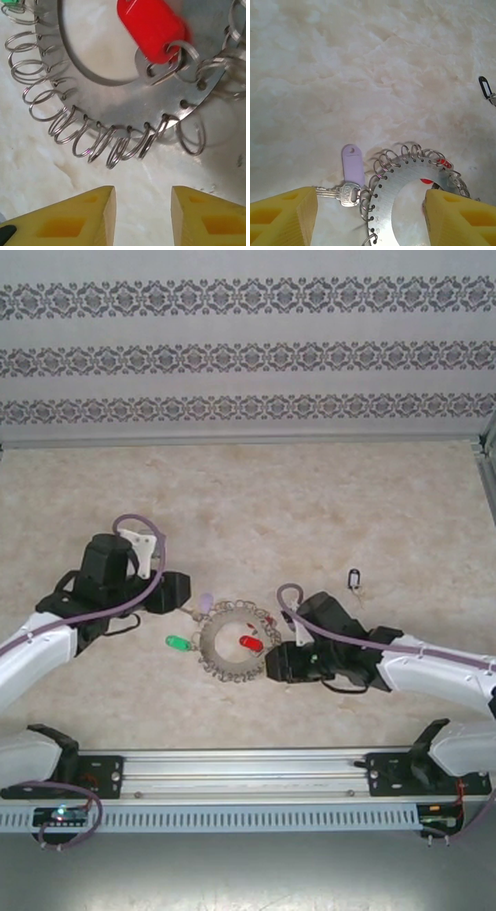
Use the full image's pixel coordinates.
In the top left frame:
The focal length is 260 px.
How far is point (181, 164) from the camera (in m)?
0.122
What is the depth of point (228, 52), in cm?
10.3
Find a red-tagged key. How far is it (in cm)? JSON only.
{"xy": [150, 19], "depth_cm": 11.0}
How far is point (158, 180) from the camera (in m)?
0.130
